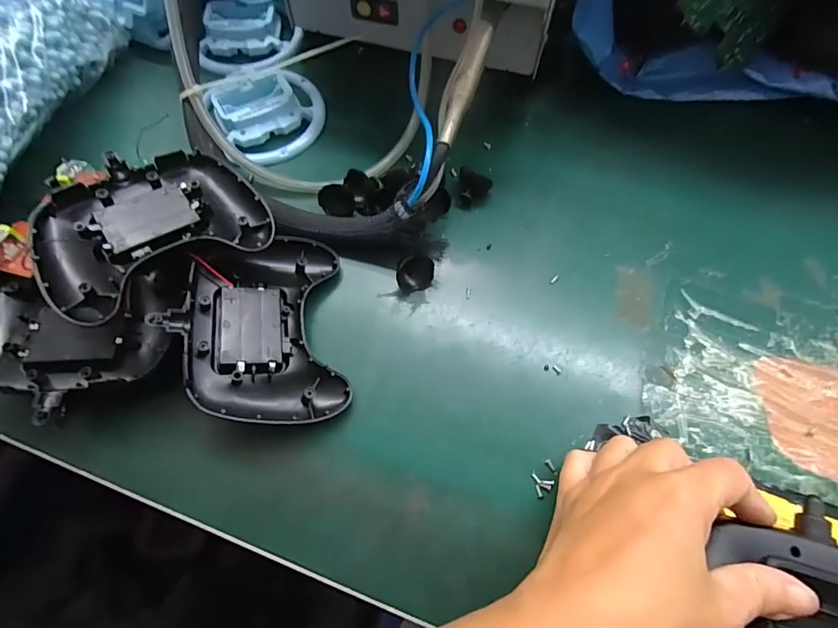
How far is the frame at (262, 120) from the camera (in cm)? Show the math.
Edges: (220, 130), (324, 101)
Real size: about 8.5 cm
Apparent size = sqrt((324 - 220)^2 + (130 - 101)^2) = 108 px
Focal length: about 470 px
Depth = focal length * real size / apparent size = 470 * 8.5 / 108 = 37.0 cm
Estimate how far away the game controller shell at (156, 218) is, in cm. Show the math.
Edges: (36, 282), (248, 184)
Real size: about 14.2 cm
Apparent size = sqrt((248 - 36)^2 + (282 - 184)^2) = 234 px
Depth = focal length * real size / apparent size = 470 * 14.2 / 234 = 28.5 cm
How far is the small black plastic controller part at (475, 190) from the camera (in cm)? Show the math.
Edges: (466, 166), (466, 209)
Real size: about 3.1 cm
Apparent size = 209 - 166 = 43 px
Depth = focal length * real size / apparent size = 470 * 3.1 / 43 = 33.9 cm
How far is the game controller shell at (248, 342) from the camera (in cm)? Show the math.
Edges: (186, 252), (348, 405)
Real size: about 13.6 cm
Apparent size = sqrt((348 - 186)^2 + (405 - 252)^2) = 223 px
Depth = focal length * real size / apparent size = 470 * 13.6 / 223 = 28.7 cm
